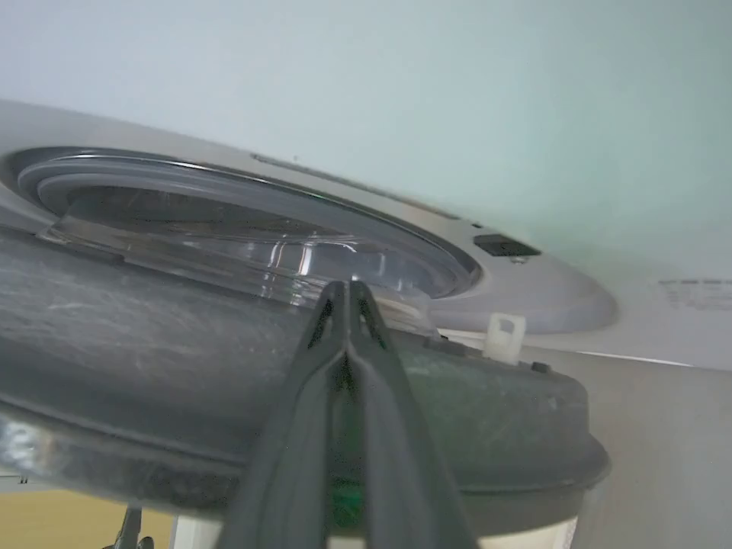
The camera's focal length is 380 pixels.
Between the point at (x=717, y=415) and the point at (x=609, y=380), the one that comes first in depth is the point at (x=717, y=415).
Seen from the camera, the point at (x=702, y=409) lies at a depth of 18 inches.
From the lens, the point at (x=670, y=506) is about 18 inches away.
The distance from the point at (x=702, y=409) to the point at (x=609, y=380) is 4 inches.
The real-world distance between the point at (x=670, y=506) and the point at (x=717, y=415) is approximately 5 inches.
